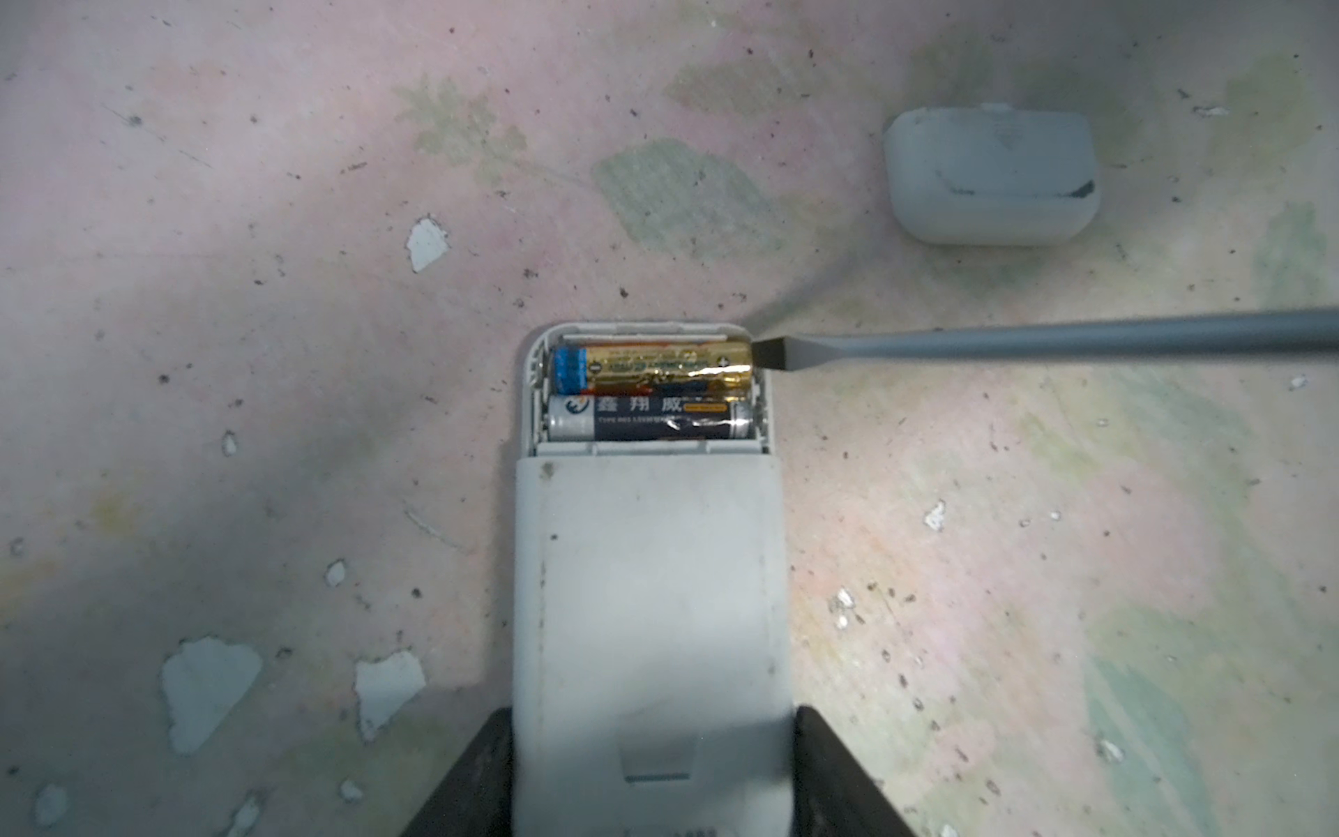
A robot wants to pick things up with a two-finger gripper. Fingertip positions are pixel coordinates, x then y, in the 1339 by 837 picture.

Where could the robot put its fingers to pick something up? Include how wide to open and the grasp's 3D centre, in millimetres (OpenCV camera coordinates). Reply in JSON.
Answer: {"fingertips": [[973, 92], [996, 280]], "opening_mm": 53, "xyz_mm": [90, -69, 127]}

